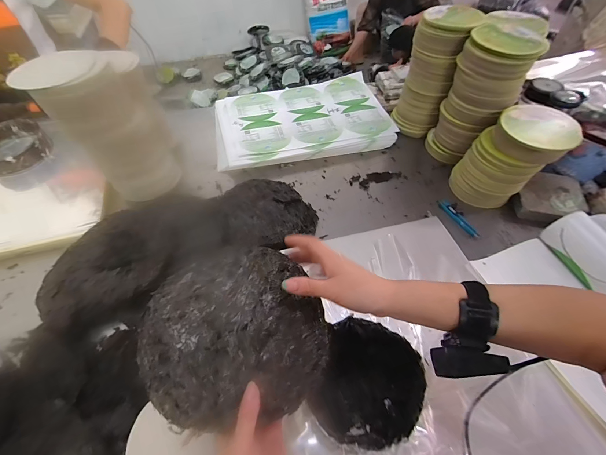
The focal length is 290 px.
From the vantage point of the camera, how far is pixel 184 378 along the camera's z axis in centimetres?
30.2

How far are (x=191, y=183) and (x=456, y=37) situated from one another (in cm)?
73.6

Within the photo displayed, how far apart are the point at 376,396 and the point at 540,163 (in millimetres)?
590

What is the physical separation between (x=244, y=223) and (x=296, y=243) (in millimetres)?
300

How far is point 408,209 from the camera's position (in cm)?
72.7

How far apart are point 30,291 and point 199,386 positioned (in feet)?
1.796

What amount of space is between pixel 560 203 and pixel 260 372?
0.782 m

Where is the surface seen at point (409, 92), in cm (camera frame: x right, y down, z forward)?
(30.7, -39.0, 84.3)

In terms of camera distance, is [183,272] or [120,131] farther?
[120,131]

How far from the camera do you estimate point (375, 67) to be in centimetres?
214.6

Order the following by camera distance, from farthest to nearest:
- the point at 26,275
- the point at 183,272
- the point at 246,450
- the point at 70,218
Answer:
1. the point at 70,218
2. the point at 26,275
3. the point at 183,272
4. the point at 246,450

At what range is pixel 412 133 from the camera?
0.877m

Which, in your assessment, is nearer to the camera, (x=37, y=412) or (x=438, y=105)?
(x=37, y=412)

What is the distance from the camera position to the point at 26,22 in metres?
0.801

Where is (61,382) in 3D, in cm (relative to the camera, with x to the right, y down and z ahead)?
(-39.7, 25.5, 47.8)

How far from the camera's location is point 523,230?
68.7 cm

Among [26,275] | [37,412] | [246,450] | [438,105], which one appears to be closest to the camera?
[246,450]

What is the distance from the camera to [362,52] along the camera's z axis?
2.421 meters

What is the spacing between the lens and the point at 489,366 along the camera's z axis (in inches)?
11.75

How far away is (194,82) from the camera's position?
2410 mm

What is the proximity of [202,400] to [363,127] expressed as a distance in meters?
0.782

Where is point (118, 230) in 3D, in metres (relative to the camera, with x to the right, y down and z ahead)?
(-0.383, 0.005, 0.603)

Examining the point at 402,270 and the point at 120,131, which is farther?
the point at 120,131
